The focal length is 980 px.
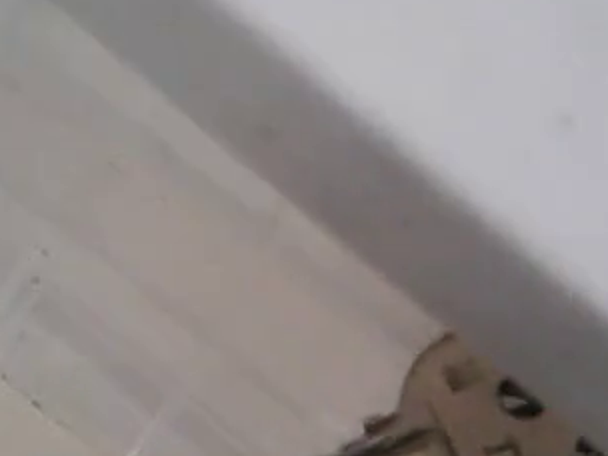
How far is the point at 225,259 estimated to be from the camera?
0.286 m

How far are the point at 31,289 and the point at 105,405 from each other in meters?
0.038

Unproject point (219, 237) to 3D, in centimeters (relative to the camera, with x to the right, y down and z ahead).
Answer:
(-2.5, 0.3, 28.8)

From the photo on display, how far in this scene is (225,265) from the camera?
0.286 metres

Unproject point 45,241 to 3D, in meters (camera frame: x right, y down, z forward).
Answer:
(-0.072, 0.004, 0.277)

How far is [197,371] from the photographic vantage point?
0.276m

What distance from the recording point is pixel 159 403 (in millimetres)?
271

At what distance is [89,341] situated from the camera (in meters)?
0.272

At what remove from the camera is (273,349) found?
28.2cm

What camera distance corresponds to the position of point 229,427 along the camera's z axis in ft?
0.896

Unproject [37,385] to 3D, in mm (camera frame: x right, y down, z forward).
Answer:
(-72, 43, 266)

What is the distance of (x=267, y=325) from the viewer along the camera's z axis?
0.931 feet

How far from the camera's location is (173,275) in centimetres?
28.2

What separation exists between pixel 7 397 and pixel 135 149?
7.9 centimetres
